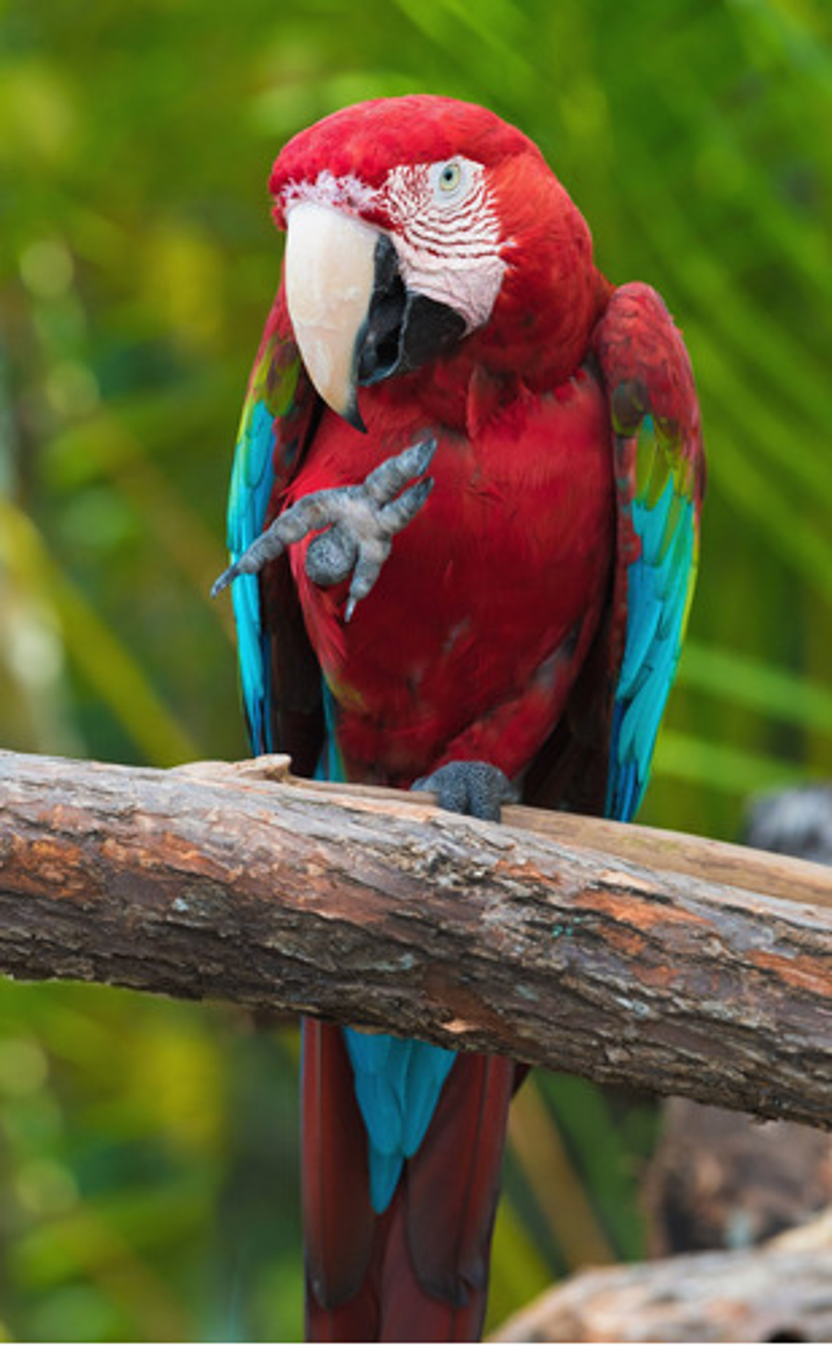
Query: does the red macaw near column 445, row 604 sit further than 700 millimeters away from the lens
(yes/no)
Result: yes
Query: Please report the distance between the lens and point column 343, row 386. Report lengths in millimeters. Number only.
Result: 881
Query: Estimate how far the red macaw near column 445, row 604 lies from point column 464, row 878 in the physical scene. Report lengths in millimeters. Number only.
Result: 178
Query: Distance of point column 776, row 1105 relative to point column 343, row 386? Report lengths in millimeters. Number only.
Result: 306
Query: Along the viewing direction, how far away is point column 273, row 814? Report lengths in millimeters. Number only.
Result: 799
